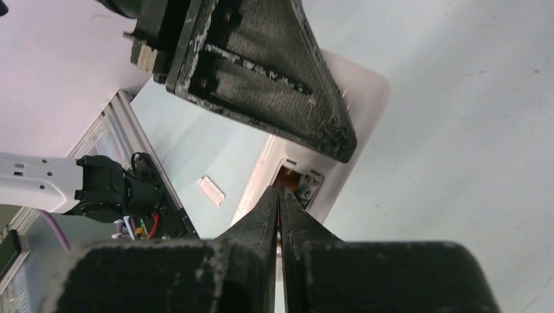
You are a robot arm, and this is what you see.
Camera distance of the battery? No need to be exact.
Maybe 6 inches.
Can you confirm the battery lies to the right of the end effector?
Yes.
